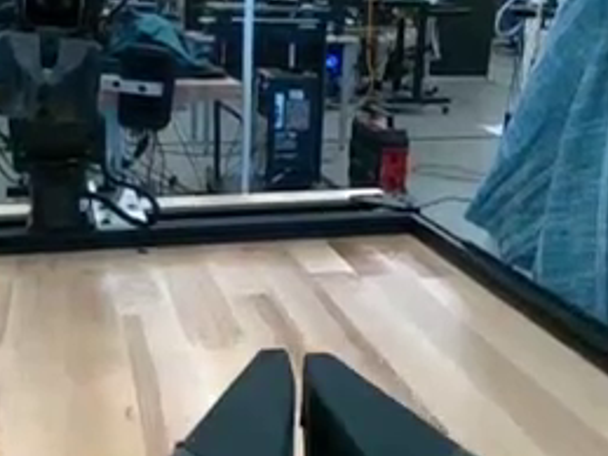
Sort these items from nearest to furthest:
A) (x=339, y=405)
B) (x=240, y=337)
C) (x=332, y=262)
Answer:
(x=339, y=405) < (x=240, y=337) < (x=332, y=262)

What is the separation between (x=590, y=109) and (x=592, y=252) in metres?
0.112

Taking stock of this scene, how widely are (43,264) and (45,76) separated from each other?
220mm

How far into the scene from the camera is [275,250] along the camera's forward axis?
769 millimetres

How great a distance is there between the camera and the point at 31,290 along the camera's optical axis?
63.6 cm

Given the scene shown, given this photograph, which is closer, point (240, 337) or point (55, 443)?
point (55, 443)

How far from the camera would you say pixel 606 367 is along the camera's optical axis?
0.548 m

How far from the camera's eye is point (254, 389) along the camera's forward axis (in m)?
0.091

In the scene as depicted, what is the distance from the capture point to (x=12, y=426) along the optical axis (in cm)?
43.3

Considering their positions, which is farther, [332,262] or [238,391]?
[332,262]

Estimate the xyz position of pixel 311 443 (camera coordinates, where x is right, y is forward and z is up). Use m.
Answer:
(0.001, 0.092, -0.026)

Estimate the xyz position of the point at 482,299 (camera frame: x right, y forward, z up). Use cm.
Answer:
(14.9, 66.1, -6.1)

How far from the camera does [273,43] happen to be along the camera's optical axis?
3.752m

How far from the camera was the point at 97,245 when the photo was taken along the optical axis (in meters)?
0.750

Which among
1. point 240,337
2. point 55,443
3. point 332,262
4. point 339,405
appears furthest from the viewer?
point 332,262

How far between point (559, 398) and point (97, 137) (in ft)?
1.530

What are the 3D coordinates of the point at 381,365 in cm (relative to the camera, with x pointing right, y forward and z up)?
(5.2, 53.6, -9.6)

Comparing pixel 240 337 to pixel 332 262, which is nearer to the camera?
pixel 240 337

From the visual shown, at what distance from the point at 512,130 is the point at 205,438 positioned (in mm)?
694

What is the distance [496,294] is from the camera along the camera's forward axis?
0.674 metres

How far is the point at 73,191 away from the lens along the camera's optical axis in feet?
2.406

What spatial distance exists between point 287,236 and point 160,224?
13.4cm

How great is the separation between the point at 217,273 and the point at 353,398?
0.613 meters
